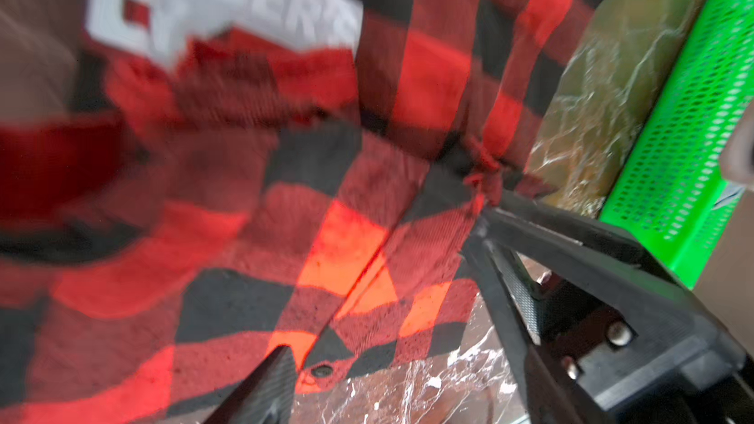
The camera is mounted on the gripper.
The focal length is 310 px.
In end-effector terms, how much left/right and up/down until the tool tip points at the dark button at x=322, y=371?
Left: 50 mm; down: 83 mm.

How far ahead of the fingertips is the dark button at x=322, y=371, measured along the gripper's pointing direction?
About 56 mm.

